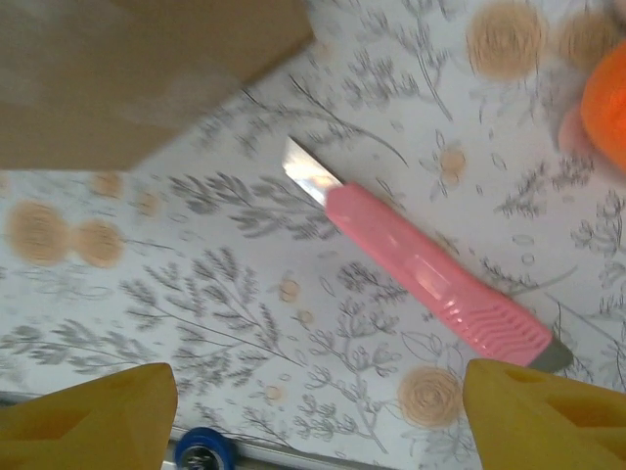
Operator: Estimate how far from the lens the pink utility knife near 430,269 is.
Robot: 204mm
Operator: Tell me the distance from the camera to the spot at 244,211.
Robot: 222mm
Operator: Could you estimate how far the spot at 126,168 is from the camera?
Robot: 219mm
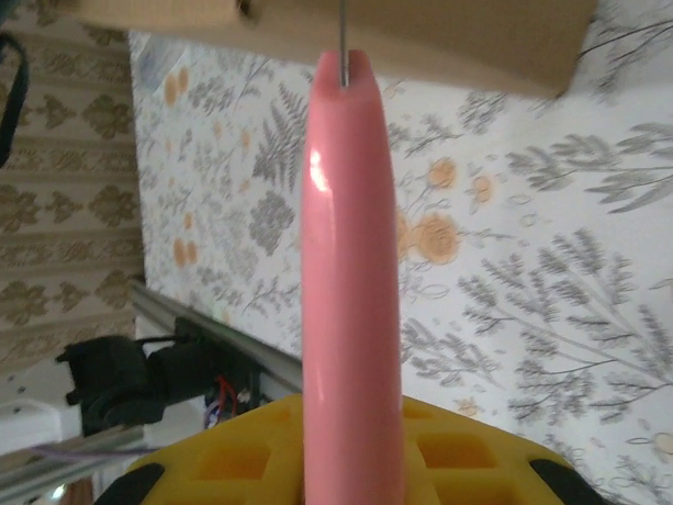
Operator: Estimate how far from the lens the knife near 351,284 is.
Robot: 52mm
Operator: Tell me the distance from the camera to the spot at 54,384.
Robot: 376mm
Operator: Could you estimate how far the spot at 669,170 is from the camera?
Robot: 167mm
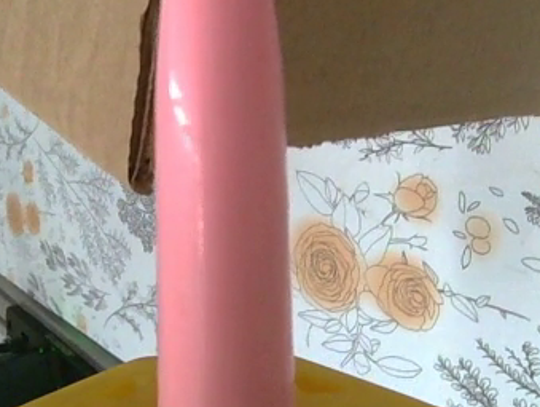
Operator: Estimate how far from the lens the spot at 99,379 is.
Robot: 83mm
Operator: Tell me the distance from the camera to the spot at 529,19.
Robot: 136mm
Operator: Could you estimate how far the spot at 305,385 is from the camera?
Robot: 84mm
